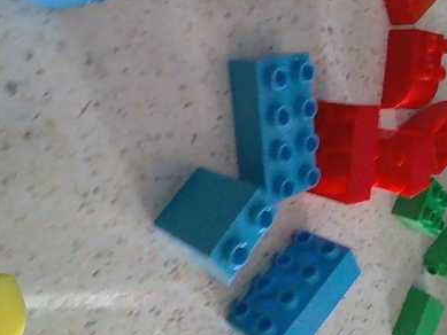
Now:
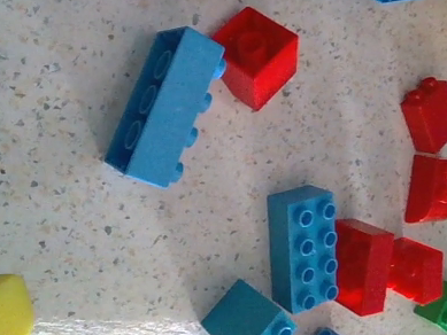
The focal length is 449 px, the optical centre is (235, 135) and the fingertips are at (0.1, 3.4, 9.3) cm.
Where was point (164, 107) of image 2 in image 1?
out of view
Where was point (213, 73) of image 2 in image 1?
out of view
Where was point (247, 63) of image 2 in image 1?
out of view
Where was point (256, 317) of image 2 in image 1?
[226, 204]
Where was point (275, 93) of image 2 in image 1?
out of view
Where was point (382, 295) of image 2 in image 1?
[369, 182]
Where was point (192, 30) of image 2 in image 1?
out of view
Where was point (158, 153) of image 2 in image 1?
out of view
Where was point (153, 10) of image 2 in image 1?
out of view
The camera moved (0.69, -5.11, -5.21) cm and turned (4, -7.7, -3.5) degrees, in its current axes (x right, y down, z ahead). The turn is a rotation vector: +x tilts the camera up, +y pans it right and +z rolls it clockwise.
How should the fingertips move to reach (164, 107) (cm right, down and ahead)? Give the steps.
Match in image 1: out of view, so can't triangulate
Depth ≈ 17.5 cm
Right of the camera = (x - centre x) × depth / focal length = (164 - 235) × 17.5 / 449 = -2.8 cm
Down from the camera = (y - centre y) × depth / focal length = (107 - 135) × 17.5 / 449 = -1.1 cm
From the fingertips = (right, down, depth) - fingertips = (-2.8, -1.1, 17.5) - (0.1, 3.4, 9.3) = (-2.9, -4.5, 8.2) cm
Would closing now pinch that exact spot? no
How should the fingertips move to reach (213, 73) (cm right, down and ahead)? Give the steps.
Match in image 1: out of view, so can't triangulate
Depth ≈ 18.4 cm
Right of the camera = (x - centre x) × depth / focal length = (213 - 235) × 18.4 / 449 = -0.9 cm
Down from the camera = (y - centre y) × depth / focal length = (73 - 135) × 18.4 / 449 = -2.5 cm
From the fingertips = (right, down, depth) - fingertips = (-0.9, -2.5, 18.4) - (0.1, 3.4, 9.3) = (-1.0, -5.9, 9.1) cm
Would closing now pinch that exact spot? no
